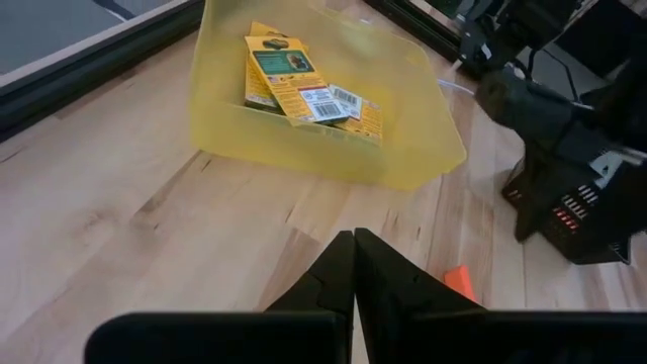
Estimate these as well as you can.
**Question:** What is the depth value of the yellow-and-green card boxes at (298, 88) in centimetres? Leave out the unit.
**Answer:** 33.5

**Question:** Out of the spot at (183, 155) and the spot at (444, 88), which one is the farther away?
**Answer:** spot at (444, 88)

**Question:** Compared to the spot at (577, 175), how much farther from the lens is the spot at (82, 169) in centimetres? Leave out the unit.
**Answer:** 3.2

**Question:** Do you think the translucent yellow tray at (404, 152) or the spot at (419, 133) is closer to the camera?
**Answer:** translucent yellow tray at (404, 152)

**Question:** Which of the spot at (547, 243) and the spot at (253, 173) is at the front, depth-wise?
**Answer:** spot at (253, 173)

